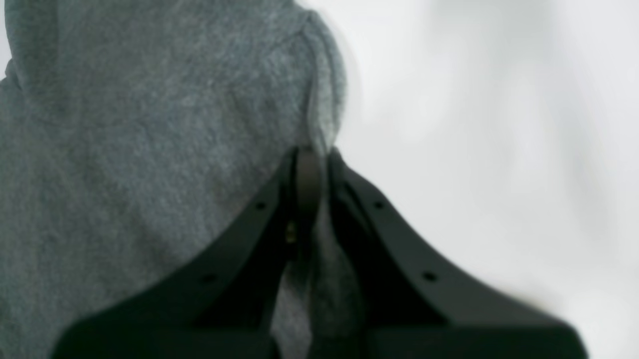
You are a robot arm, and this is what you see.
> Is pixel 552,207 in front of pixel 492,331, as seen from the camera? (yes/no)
no
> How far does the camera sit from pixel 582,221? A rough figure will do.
13 cm
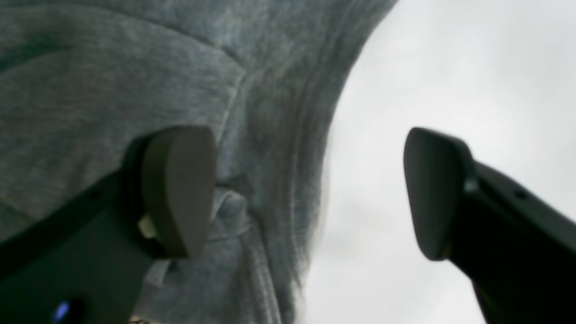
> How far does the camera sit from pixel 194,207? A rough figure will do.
9 cm
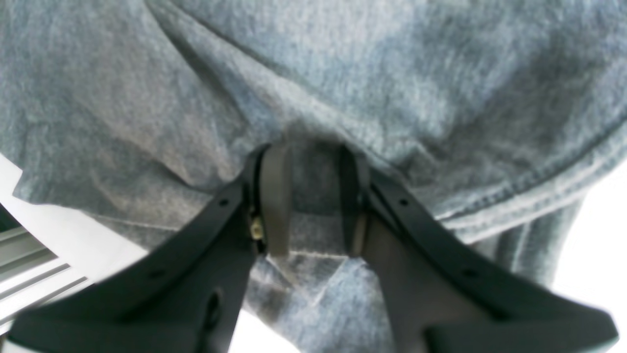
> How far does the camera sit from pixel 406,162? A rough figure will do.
11 cm
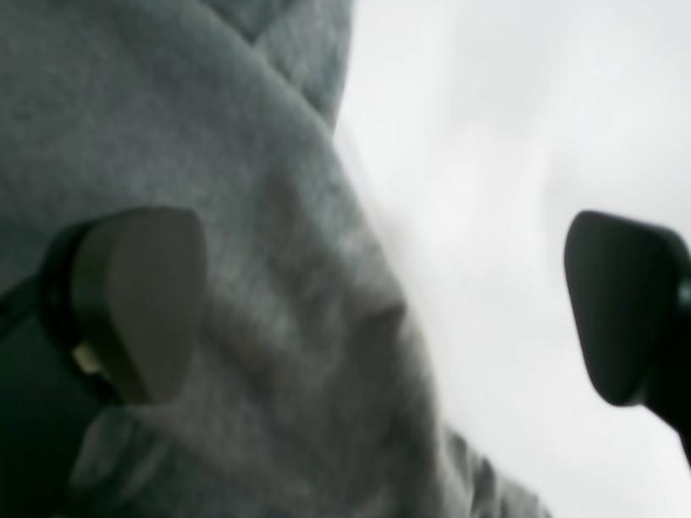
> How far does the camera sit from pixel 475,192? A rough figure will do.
20 cm
